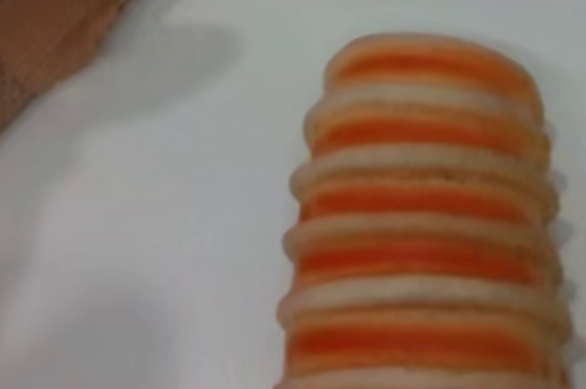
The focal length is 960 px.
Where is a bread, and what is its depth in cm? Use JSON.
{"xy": [427, 238], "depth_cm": 20.8}
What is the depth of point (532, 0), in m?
0.276
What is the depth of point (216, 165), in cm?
26.4
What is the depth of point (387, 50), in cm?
24.5
